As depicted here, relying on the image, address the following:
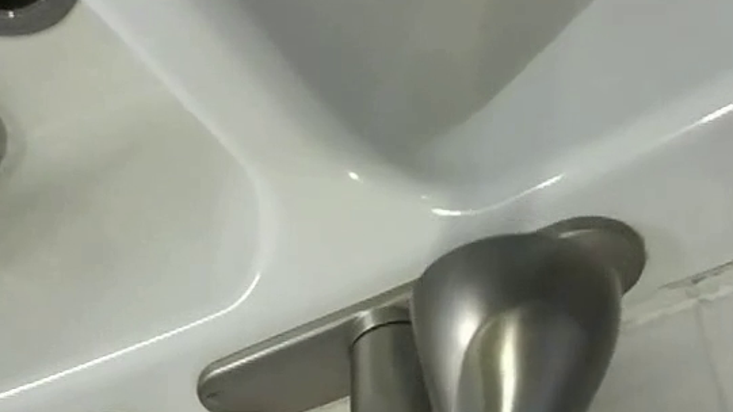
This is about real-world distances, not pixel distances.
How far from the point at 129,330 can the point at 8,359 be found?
0.311 feet

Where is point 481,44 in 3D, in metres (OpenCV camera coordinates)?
(0.060, -0.083, 0.533)

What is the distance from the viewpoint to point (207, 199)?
587 mm

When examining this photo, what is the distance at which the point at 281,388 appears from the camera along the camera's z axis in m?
0.545

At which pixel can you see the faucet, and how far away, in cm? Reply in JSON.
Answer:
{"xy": [519, 358], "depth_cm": 23.1}

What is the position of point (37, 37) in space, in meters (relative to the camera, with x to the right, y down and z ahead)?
(-0.210, -0.106, 0.647)

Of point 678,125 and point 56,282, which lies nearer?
point 678,125

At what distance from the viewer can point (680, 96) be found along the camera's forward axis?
43.7cm

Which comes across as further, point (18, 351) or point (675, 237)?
point (18, 351)

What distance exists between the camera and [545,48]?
50.5 centimetres

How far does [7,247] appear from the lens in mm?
670

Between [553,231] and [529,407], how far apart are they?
245mm

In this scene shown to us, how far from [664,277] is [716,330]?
0.036 meters

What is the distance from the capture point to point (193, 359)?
541 mm

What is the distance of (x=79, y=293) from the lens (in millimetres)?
598

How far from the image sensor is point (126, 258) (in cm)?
59.7

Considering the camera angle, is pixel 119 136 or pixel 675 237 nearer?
pixel 675 237

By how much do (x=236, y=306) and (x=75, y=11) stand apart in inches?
9.44
